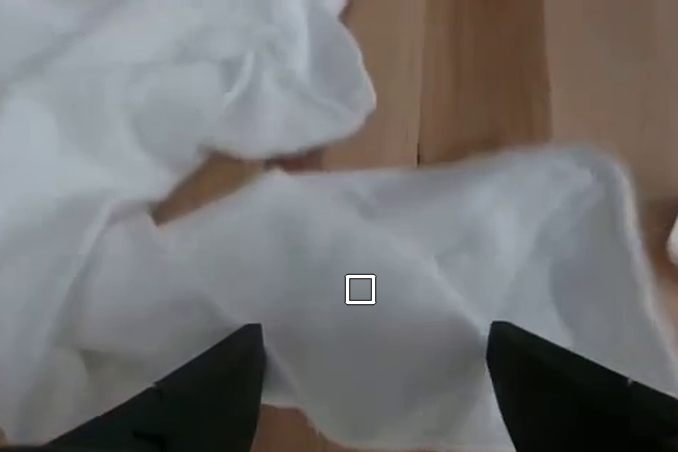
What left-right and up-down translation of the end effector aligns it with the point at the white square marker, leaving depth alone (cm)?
Left 0.6 centimeters / up 0.8 centimeters

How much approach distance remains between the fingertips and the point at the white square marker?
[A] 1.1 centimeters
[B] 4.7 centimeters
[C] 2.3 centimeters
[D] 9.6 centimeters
A

